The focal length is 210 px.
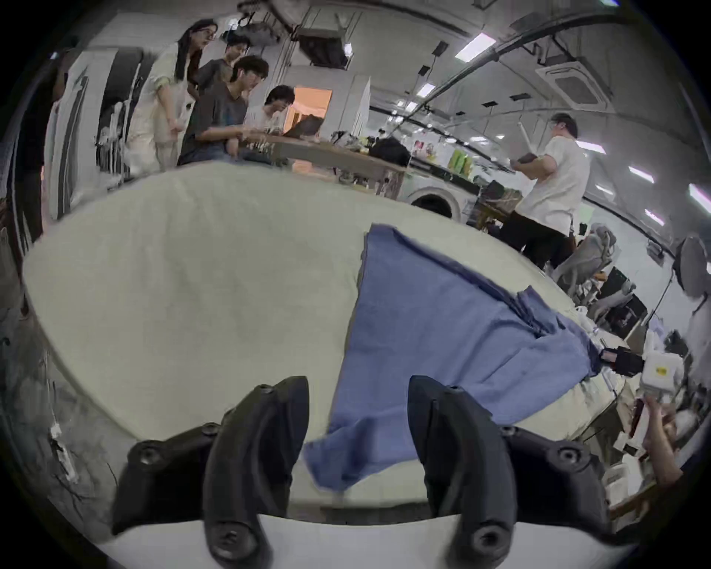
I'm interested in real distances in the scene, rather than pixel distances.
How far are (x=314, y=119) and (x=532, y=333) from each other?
4.551 feet

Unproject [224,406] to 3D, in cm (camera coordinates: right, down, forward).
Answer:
(-9.9, 9.2, 12.2)

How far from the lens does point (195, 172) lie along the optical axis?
0.560 m

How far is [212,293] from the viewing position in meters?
0.200

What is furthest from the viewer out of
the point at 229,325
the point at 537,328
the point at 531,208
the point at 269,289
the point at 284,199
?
the point at 531,208

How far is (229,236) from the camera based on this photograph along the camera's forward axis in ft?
0.952

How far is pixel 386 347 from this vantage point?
21.7 centimetres

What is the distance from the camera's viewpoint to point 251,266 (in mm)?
254

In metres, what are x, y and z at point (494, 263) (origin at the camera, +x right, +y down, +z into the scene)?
(0.478, -0.076, 0.626)

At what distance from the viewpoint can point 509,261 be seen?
0.753m

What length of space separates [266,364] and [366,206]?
2.058 feet

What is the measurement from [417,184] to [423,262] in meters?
1.136

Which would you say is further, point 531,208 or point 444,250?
point 531,208

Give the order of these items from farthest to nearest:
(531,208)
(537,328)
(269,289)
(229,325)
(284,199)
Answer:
(531,208) → (284,199) → (537,328) → (269,289) → (229,325)

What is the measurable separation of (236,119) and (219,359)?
1691 millimetres

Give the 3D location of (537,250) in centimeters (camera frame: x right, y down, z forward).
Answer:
(124.9, -23.8, 108.9)

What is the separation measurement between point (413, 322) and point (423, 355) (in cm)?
4.9

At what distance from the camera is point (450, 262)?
0.412 m

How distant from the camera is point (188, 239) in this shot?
0.256m

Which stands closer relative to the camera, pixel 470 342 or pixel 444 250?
pixel 470 342

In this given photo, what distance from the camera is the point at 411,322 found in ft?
0.844

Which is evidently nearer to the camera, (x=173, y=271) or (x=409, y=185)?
(x=173, y=271)

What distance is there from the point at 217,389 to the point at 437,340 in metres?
0.239
